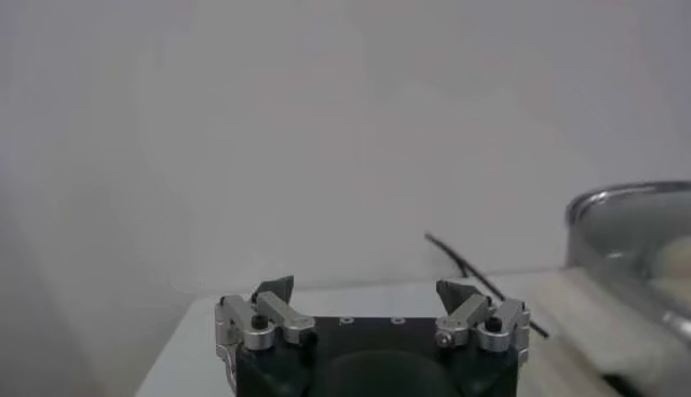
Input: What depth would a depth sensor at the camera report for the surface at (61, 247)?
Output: 54.5 cm
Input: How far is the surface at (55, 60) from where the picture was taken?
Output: 46.0 cm
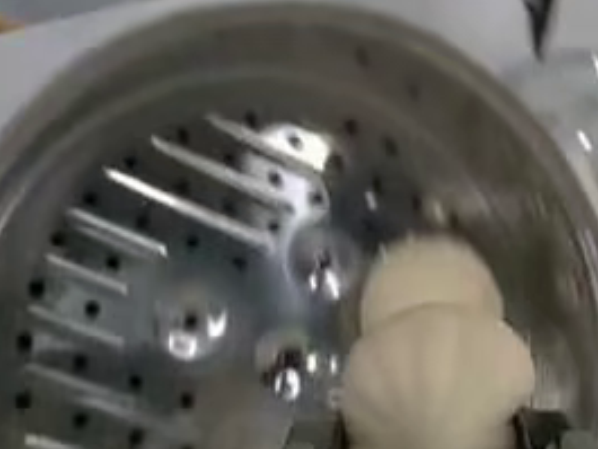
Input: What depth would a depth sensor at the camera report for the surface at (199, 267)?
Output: 36.4 cm
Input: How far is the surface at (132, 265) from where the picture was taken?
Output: 35.5 cm
